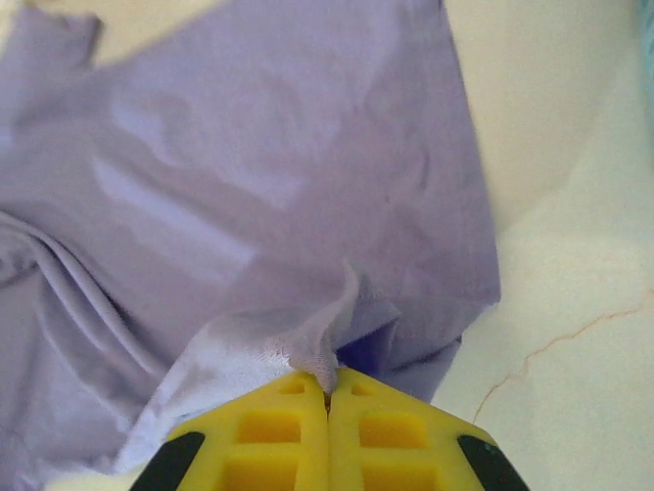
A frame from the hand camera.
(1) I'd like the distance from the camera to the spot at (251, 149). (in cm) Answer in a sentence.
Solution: Along the camera's viewing axis, the spot at (251, 149) is 33.7 centimetres out.
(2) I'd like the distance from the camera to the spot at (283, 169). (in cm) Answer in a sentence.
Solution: Along the camera's viewing axis, the spot at (283, 169) is 32.1 centimetres out.
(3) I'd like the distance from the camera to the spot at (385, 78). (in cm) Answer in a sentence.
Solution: Along the camera's viewing axis, the spot at (385, 78) is 30.5 centimetres out.
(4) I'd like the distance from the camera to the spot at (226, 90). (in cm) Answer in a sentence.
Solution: Along the camera's viewing axis, the spot at (226, 90) is 36.4 centimetres out.
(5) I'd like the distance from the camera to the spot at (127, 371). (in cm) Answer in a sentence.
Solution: Along the camera's viewing axis, the spot at (127, 371) is 32.1 centimetres out.
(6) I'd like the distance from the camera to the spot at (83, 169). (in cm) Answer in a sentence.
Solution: Along the camera's viewing axis, the spot at (83, 169) is 41.3 centimetres out.
